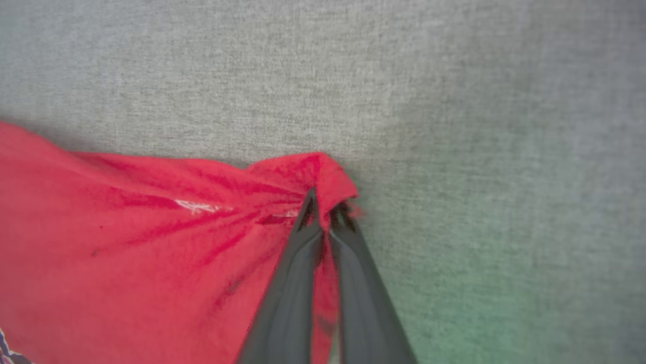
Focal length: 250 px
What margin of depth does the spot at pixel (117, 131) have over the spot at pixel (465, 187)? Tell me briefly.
Roughly 3 centimetres.
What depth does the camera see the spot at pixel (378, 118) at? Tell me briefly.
Roughly 8 centimetres.
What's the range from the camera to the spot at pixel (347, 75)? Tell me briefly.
Roughly 9 centimetres.
